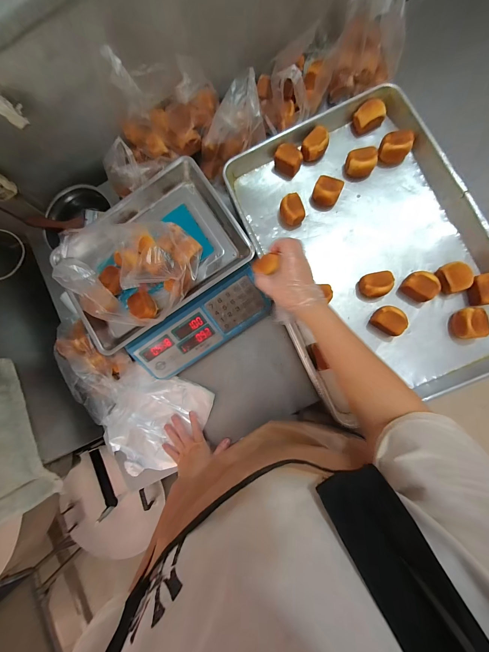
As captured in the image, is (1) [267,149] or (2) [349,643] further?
(1) [267,149]

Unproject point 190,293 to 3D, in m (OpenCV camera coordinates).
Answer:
(-0.108, -0.065, 0.503)

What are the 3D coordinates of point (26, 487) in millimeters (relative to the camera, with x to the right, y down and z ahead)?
(-444, 328, 514)

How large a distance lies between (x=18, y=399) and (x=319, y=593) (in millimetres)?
624

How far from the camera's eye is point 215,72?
2.029 feet

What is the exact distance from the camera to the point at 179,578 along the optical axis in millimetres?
216

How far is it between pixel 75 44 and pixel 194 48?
9.69 inches

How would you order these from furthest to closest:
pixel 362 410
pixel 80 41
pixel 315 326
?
pixel 80 41 > pixel 315 326 > pixel 362 410

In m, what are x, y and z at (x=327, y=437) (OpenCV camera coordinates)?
(0.139, 0.185, 0.419)

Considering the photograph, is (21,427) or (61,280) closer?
(61,280)

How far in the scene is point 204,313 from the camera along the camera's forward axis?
0.568 metres

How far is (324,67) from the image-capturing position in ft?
1.853

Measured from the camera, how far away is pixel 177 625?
0.188m

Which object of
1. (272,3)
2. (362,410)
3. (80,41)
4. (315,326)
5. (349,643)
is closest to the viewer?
(349,643)

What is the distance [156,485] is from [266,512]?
880mm

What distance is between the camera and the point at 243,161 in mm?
562

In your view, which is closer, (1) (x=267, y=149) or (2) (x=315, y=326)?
(2) (x=315, y=326)

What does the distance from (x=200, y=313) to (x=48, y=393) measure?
0.434 metres

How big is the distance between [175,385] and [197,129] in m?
0.614

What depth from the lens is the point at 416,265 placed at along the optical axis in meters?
0.527

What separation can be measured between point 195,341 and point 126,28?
66.1cm

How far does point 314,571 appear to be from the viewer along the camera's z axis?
179 mm

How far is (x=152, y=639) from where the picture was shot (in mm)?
189
